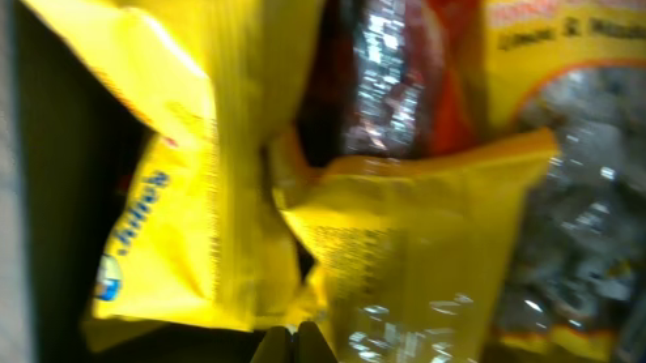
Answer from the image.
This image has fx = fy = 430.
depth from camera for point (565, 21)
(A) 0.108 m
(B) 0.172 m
A

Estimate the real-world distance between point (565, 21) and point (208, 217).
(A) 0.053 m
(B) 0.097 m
B

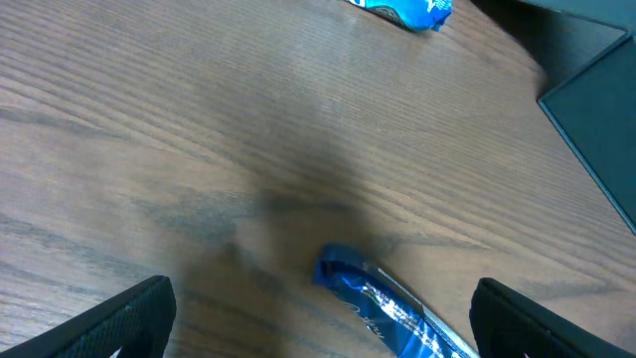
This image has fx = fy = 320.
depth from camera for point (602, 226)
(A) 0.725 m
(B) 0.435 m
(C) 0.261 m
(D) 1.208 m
C

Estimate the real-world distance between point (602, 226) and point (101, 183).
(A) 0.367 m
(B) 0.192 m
A

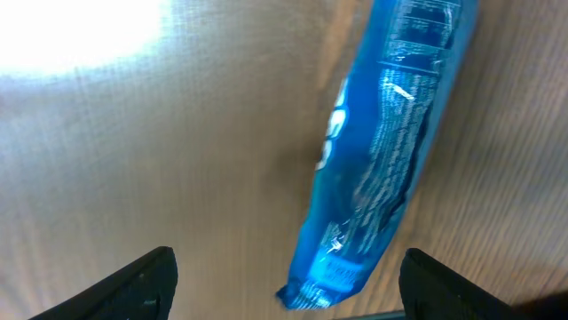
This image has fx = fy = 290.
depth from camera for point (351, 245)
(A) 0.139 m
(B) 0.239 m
A

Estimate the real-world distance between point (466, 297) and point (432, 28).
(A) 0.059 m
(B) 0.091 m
B

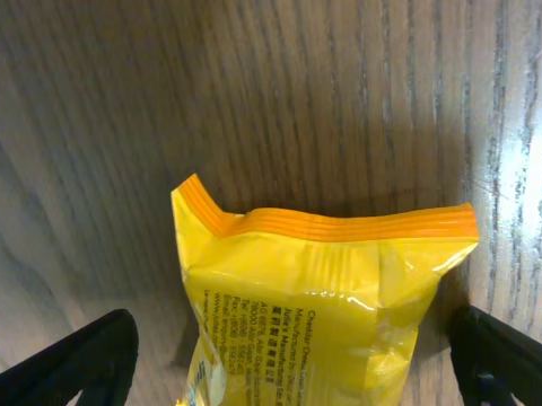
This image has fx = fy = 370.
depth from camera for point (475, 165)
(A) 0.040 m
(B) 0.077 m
B

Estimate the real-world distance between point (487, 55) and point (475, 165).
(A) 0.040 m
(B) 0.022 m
B

